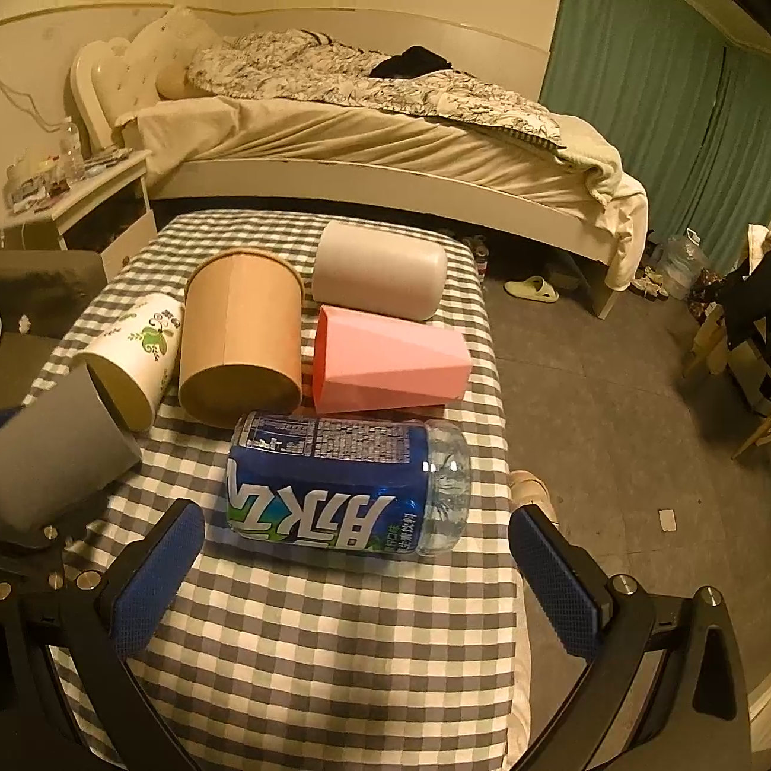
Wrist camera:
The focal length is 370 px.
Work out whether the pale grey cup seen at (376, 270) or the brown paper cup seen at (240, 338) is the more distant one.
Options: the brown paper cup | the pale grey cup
the pale grey cup
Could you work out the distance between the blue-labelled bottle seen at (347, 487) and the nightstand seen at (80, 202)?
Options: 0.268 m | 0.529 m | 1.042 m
1.042 m
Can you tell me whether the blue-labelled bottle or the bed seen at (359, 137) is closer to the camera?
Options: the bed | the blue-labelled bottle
the blue-labelled bottle
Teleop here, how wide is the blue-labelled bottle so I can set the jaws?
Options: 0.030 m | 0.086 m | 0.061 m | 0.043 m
0.061 m
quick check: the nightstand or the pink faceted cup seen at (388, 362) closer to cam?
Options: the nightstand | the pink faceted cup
the pink faceted cup
